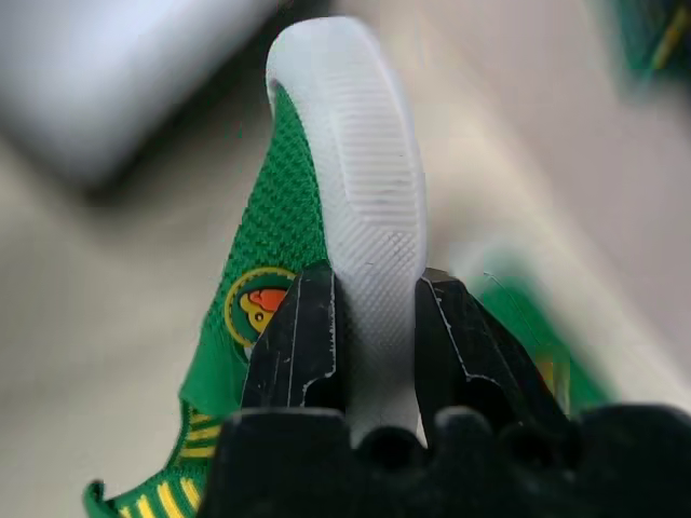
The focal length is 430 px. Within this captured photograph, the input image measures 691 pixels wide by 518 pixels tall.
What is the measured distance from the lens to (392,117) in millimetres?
88

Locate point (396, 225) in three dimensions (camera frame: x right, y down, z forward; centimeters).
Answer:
(1.1, -0.7, 8.6)

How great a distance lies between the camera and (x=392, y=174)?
8.7 centimetres

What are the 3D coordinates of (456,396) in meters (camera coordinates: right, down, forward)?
(0.018, 0.022, 0.067)

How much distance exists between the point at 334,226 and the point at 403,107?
0.029 meters

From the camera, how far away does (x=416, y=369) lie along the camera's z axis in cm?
8.6

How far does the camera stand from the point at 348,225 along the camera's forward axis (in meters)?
0.087

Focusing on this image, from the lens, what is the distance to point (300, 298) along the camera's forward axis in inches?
3.17

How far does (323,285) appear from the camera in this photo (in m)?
0.084

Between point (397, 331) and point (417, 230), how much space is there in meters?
0.021

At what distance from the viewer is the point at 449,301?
78 millimetres

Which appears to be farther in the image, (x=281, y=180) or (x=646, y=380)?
(x=646, y=380)

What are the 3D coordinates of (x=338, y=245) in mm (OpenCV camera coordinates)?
(0, -3, 89)

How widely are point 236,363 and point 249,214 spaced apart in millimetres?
38

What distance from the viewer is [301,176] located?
0.101 meters

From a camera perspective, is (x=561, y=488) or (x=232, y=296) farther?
(x=232, y=296)

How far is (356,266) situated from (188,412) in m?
0.065

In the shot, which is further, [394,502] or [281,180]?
[281,180]

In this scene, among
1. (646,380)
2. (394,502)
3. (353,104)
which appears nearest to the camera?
(394,502)

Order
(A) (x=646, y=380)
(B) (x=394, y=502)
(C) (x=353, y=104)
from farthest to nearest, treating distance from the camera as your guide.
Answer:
(A) (x=646, y=380) > (C) (x=353, y=104) > (B) (x=394, y=502)

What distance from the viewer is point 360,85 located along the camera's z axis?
90 mm
